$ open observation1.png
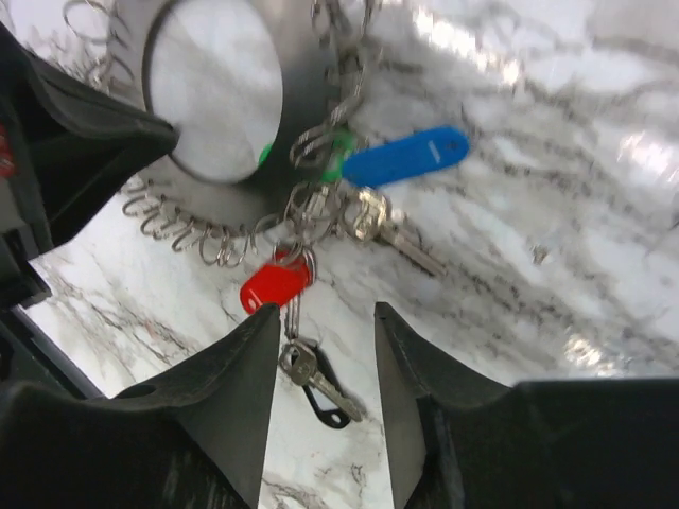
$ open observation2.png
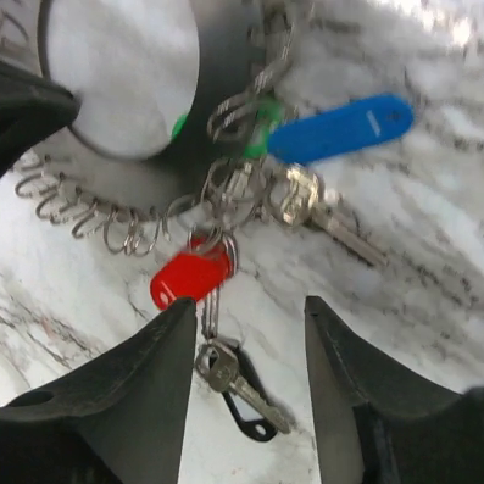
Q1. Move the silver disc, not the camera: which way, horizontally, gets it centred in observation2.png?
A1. right

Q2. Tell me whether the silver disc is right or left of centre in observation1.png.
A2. left

